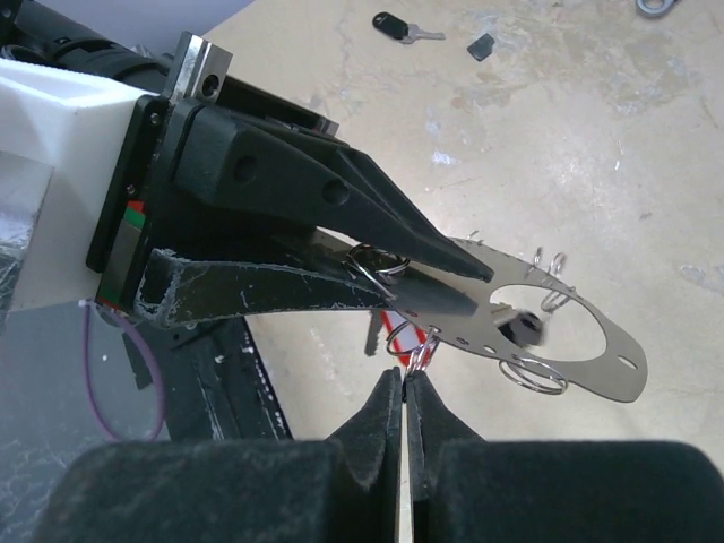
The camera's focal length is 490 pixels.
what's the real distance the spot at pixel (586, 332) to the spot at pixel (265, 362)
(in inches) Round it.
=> Approx. 12 inches
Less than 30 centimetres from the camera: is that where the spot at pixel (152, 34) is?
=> No
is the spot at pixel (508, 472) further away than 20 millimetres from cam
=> Yes
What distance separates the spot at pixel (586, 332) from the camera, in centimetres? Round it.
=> Approx. 39 centimetres
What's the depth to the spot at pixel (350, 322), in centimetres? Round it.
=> Approx. 47 centimetres
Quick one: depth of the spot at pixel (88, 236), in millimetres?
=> Approx. 132 millimetres
